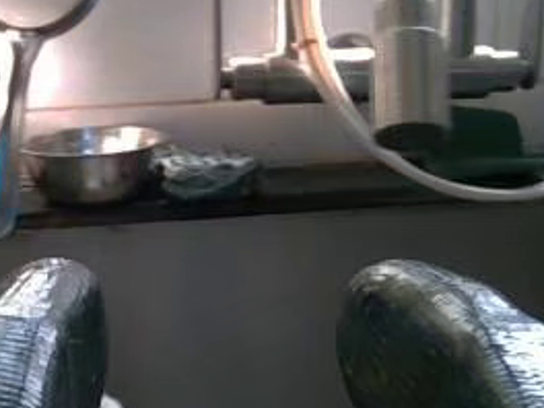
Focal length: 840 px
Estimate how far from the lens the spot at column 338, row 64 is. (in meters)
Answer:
The depth is 0.446 metres.
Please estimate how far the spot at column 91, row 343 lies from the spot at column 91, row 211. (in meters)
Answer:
It's about 0.343 metres.
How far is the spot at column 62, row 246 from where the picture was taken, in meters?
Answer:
0.420 metres, roughly.
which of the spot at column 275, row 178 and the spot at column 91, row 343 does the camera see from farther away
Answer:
My answer is the spot at column 275, row 178.
